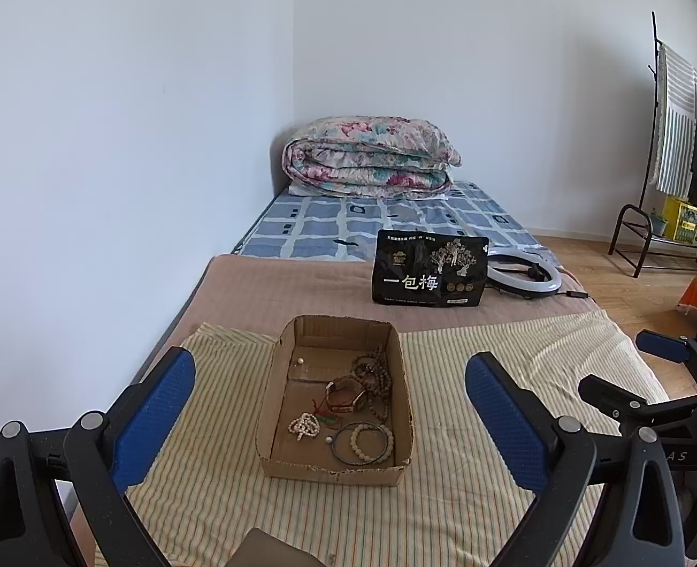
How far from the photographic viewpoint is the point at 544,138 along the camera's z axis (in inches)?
62.57

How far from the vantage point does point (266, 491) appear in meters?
0.33

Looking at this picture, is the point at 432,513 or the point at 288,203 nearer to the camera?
the point at 432,513

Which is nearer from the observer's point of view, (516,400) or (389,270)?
(516,400)

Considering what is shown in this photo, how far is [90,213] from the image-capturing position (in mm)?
332

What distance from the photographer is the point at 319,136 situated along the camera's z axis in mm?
1195

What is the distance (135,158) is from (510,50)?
6.261 feet

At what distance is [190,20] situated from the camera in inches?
18.00

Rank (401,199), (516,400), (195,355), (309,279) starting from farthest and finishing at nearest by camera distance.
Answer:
1. (401,199)
2. (309,279)
3. (195,355)
4. (516,400)

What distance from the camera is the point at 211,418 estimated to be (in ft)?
1.32

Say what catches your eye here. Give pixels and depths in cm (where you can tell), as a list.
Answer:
- bead bracelet [369, 443]
- box [337, 473]: 30.1 cm
- watch [345, 395]: 45.9 cm
- folded quilt [369, 157]: 127.1 cm
- small white bead string [305, 425]

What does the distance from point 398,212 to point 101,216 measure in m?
1.01

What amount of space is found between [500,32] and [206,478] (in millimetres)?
2144

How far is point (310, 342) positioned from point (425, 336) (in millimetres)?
206

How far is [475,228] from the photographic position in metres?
1.10

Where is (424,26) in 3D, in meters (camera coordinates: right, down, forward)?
(0.434, -1.337, 1.318)

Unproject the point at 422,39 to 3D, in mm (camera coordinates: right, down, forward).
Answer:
(419, -1269, 1359)

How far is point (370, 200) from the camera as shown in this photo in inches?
52.34
